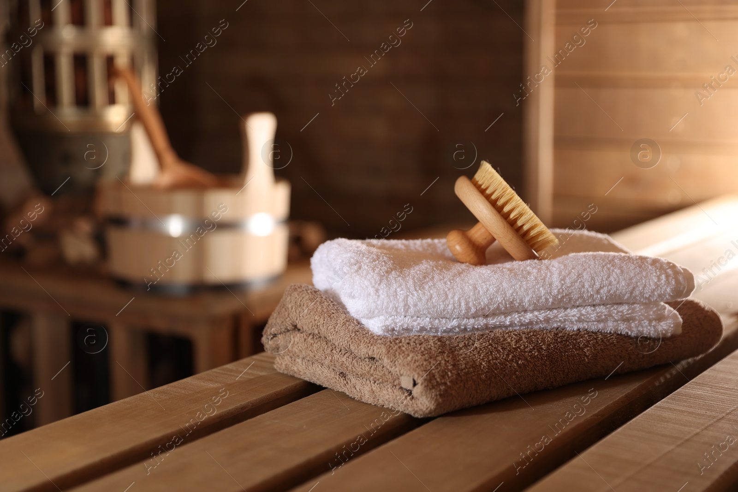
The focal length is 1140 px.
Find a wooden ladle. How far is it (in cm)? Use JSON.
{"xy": [162, 144], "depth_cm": 159.2}
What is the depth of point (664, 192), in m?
2.017
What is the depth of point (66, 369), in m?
1.728
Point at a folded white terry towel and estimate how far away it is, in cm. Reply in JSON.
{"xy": [502, 288], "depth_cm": 94.6}
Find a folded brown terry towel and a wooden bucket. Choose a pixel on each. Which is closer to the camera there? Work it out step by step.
Folded brown terry towel: at (457, 358), depth: about 91.8 cm
Wooden bucket: at (195, 234), depth: about 153.8 cm
Depths: 91.8 < 153.8
Answer: folded brown terry towel
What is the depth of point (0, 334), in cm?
187.0
